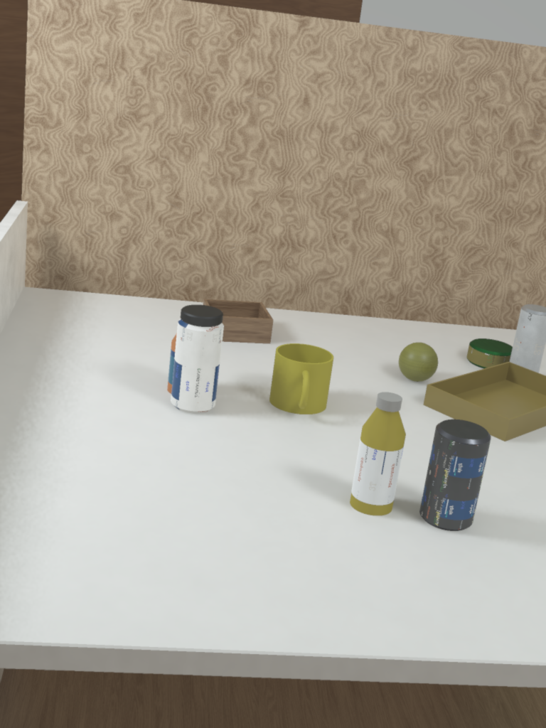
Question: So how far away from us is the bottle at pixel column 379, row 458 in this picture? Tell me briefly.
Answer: Approximately 116 centimetres.

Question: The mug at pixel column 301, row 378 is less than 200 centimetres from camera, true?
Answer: yes

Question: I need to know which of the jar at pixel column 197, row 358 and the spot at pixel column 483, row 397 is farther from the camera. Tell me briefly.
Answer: The spot at pixel column 483, row 397 is the farther one.

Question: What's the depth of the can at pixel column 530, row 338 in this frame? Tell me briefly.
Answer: Its depth is about 168 centimetres.

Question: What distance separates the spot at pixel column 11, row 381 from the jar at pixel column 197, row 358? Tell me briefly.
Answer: Roughly 29 centimetres.

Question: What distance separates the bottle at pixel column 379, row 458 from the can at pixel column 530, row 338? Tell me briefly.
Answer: 62 centimetres

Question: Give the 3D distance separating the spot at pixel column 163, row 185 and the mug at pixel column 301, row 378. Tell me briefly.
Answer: About 66 centimetres.

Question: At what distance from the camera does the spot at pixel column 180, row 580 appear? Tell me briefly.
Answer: Roughly 101 centimetres from the viewpoint.

